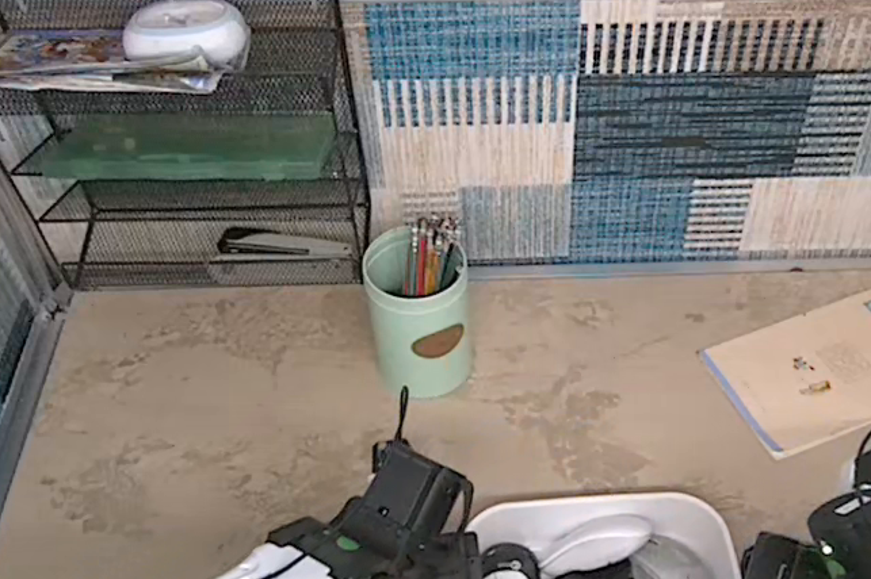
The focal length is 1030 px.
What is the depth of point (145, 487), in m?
1.05
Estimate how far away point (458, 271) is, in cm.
101.6
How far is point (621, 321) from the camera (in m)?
1.19
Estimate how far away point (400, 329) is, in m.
1.04
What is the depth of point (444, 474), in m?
0.73
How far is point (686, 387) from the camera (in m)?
1.12
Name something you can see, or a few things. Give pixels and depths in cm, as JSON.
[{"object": "black stapler on bottom shelf", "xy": [239, 241], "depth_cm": 111.7}, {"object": "magazine on top shelf", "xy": [25, 57], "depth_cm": 92.9}, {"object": "beige notebook", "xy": [805, 382], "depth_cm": 112.2}, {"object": "green pad on shelf", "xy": [80, 148], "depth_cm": 100.7}, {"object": "black wire shelf rack", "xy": [180, 134], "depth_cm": 109.6}, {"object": "white round device on shelf", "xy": [175, 31], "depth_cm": 91.2}]
